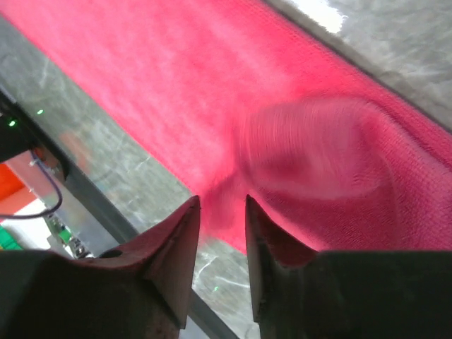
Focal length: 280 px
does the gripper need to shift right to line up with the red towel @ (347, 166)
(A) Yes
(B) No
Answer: A
